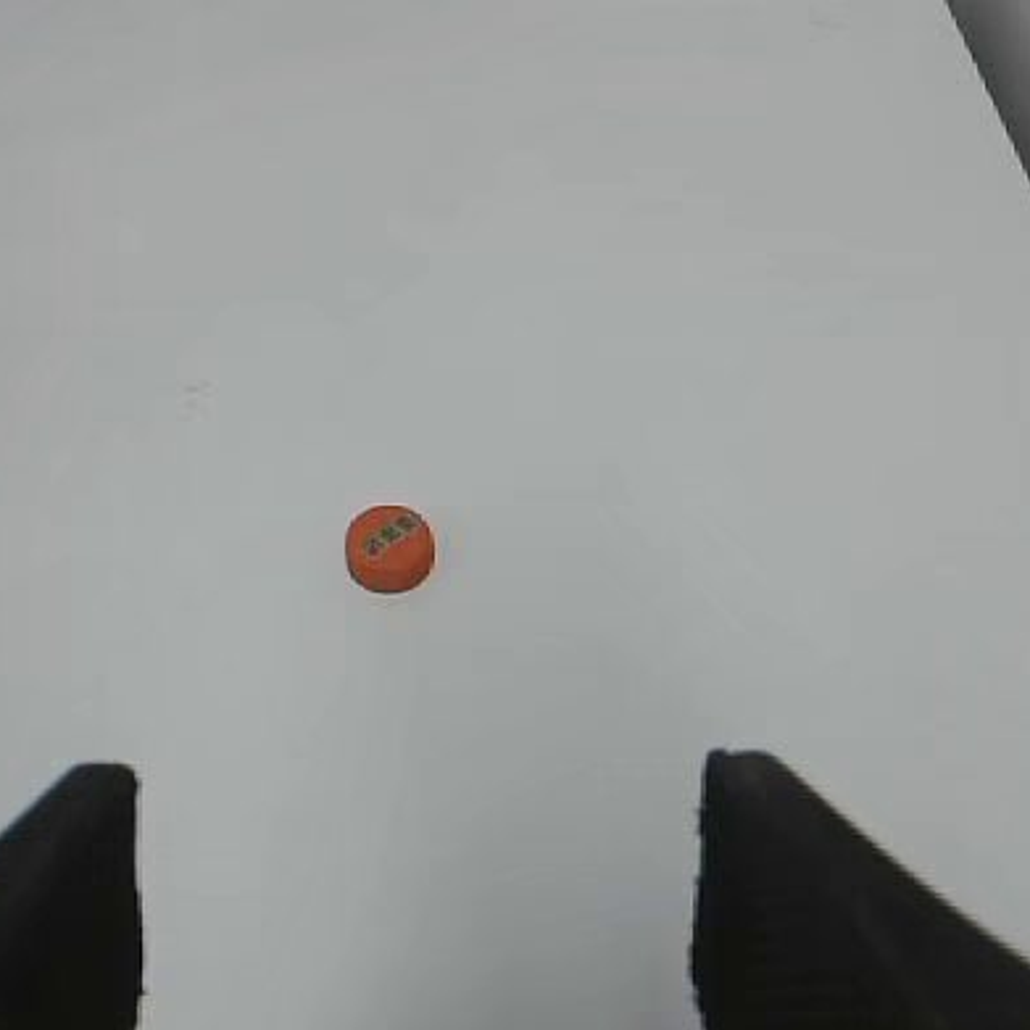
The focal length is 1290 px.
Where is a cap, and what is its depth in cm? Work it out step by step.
Location: (391, 549)
Edges: (346, 550), (435, 550)
Span in pixels = 435 - 346 = 89 px
True span ~ 2.8 cm
Depth = focal length * true span / span in pixels = 1290 * 2.8 / 89 = 40.6 cm
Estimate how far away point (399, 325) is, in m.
0.481
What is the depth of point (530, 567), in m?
0.414
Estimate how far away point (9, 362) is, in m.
0.476
